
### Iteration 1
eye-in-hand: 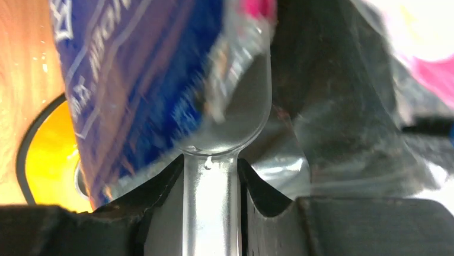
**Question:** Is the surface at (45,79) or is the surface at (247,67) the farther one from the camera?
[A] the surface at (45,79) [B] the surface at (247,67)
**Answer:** A


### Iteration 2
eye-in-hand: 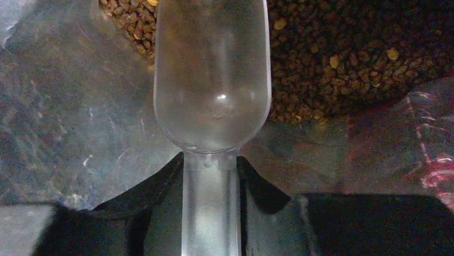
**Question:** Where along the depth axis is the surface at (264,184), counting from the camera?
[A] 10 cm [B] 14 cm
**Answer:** A

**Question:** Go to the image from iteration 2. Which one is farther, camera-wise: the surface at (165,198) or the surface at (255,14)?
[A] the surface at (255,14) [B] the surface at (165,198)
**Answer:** A

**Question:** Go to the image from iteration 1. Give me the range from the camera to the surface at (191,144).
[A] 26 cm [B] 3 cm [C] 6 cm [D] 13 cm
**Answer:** D

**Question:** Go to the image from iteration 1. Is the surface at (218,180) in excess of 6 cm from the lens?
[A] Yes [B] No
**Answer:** A

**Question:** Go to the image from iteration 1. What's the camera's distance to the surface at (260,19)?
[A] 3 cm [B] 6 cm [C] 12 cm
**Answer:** C

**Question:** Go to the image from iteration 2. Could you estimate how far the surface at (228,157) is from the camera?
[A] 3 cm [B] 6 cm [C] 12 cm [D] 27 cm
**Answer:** C

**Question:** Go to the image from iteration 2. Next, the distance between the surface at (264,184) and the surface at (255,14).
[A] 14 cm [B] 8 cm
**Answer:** B

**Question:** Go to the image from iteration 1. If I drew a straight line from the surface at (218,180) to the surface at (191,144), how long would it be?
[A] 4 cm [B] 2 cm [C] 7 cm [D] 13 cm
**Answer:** B

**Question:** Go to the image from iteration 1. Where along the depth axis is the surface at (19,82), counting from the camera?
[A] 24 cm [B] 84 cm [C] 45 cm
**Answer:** A

